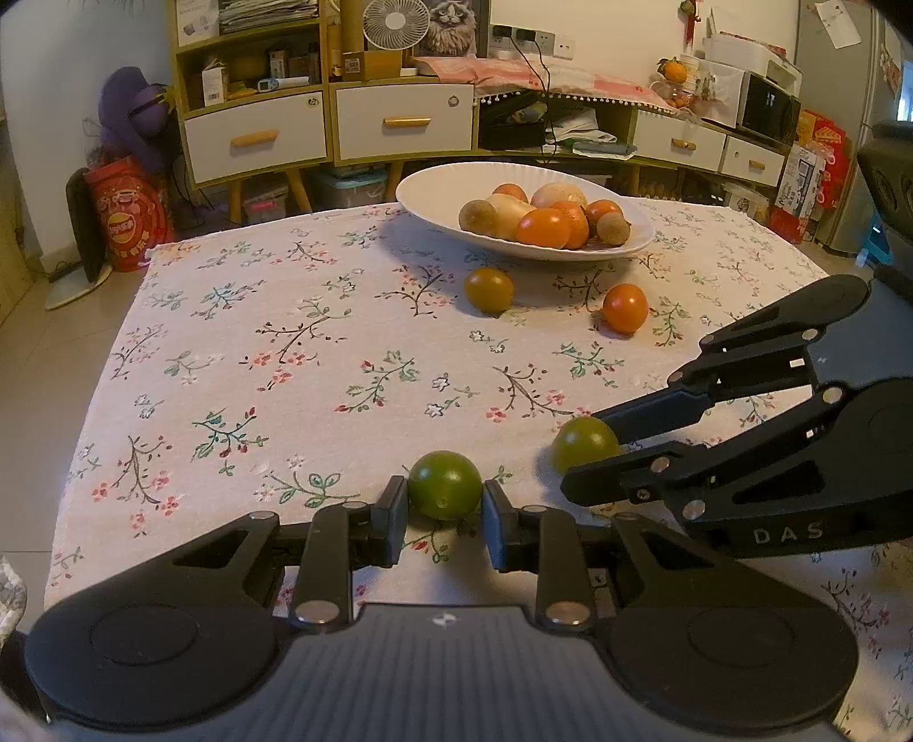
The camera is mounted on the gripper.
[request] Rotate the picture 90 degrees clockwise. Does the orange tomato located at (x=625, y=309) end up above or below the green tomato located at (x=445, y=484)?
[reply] below
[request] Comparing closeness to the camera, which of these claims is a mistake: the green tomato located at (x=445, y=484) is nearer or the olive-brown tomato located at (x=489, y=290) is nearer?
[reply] the olive-brown tomato is nearer
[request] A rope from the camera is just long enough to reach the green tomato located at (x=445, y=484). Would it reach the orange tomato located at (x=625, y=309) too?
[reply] no
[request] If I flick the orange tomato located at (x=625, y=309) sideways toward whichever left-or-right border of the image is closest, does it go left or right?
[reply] right
